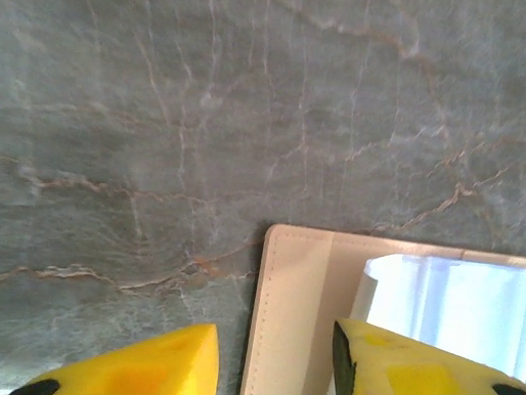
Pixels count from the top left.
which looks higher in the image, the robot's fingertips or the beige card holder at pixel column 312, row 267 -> The beige card holder at pixel column 312, row 267 is higher in the image.
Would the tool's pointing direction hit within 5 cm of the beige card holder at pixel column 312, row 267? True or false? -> true
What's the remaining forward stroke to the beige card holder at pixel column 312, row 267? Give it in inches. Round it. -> Close to 2 in.
